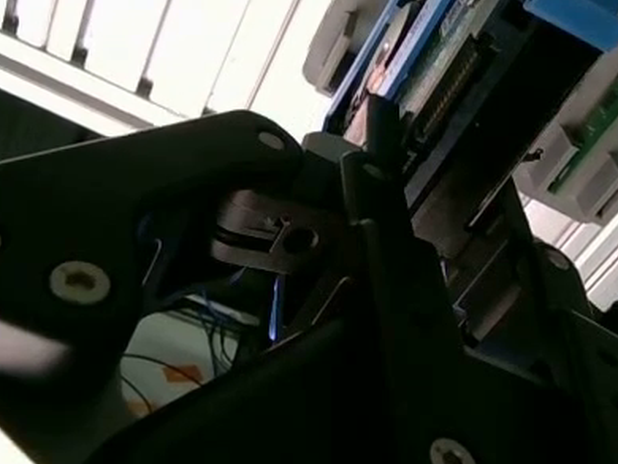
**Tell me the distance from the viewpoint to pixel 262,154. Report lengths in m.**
Roughly 0.108 m from the viewpoint.

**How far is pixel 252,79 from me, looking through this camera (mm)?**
That's 368 mm.

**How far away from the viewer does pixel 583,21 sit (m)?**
Estimated at 0.109 m.

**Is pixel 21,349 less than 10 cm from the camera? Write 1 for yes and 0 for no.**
1

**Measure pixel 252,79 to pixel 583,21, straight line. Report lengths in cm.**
About 27.6 cm, straight-line.

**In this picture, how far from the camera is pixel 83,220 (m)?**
0.081 m or so.

